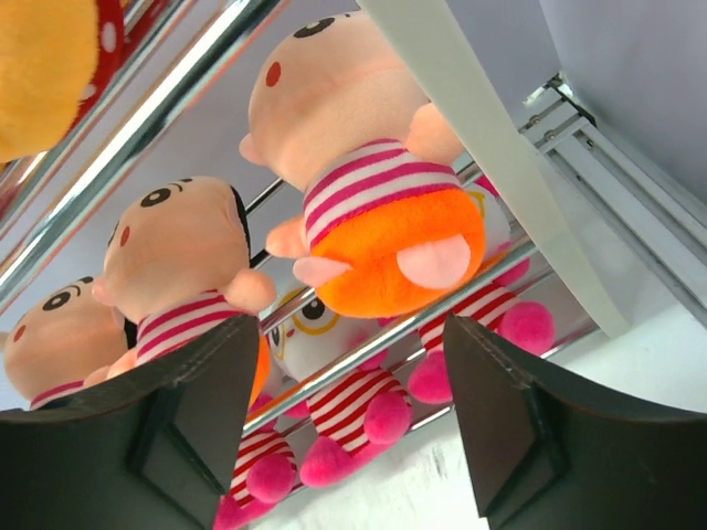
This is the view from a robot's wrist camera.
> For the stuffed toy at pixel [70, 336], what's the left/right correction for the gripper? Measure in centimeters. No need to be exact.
left: 20cm
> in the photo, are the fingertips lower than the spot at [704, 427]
no
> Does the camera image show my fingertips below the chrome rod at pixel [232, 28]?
yes
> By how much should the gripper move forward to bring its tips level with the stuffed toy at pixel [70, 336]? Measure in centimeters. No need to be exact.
around 8cm
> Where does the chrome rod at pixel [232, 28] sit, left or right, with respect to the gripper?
left
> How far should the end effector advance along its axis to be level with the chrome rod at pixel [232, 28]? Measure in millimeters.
around 24mm
